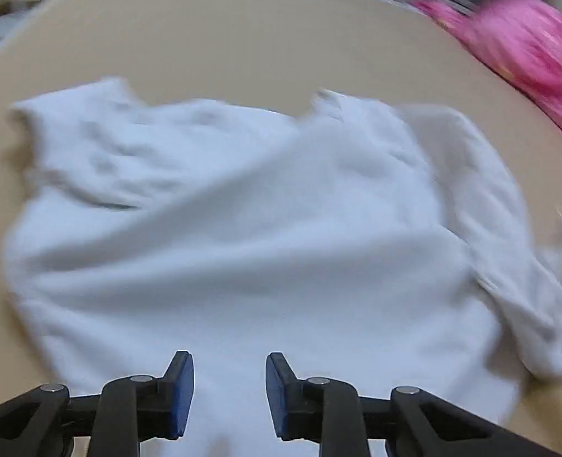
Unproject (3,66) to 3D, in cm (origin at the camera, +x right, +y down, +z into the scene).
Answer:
(-34.0, -21.5, 39.6)

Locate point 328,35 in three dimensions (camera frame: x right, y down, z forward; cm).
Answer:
(10.1, -37.8, 73.2)

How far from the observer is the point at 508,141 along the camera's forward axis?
665 millimetres

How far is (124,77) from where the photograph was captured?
42.8 centimetres

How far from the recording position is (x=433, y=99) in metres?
0.657

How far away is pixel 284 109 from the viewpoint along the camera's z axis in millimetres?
462

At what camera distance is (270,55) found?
0.570m

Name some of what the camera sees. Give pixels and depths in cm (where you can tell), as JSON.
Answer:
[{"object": "white garment", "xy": [243, 237]}, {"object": "tan table", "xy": [298, 23], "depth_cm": 73.6}]

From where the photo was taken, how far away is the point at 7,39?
0.450m

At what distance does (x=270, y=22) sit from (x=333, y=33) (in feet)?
0.446

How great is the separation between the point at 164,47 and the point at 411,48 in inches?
24.03

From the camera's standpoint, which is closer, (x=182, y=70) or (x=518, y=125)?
(x=182, y=70)

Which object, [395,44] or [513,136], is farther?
[395,44]

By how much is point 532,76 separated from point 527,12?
338 mm

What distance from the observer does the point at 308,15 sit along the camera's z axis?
804 millimetres

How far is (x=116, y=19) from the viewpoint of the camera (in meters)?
0.555

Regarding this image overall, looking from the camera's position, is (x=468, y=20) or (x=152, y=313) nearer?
(x=152, y=313)

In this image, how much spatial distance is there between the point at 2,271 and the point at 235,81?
357mm
